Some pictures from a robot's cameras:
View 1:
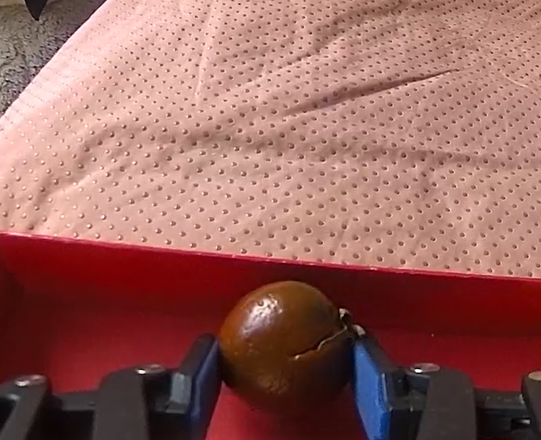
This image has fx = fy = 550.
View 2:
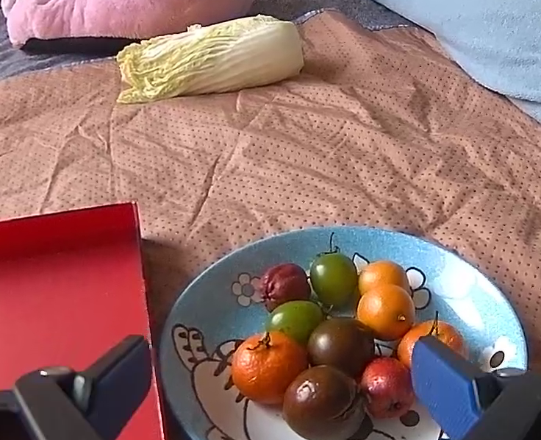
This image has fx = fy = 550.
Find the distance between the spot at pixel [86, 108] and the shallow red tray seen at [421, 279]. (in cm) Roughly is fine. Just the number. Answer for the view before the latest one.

18

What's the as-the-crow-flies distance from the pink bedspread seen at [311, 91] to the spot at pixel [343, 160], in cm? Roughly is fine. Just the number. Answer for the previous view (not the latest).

4

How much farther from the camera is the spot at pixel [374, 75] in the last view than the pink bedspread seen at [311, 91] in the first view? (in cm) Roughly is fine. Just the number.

30

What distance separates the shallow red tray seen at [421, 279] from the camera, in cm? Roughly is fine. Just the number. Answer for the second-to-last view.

18

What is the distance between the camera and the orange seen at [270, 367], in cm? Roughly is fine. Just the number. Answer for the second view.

27

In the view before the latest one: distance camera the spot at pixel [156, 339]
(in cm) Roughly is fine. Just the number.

19

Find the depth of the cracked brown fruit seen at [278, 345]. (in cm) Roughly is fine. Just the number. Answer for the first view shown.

14

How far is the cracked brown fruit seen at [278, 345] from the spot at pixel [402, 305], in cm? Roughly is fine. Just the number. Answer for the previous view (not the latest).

6

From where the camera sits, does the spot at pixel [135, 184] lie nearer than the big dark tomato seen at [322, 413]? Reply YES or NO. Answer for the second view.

NO.

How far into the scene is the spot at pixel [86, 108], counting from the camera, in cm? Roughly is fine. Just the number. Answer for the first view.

26

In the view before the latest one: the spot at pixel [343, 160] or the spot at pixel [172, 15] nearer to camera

spot at pixel [343, 160]

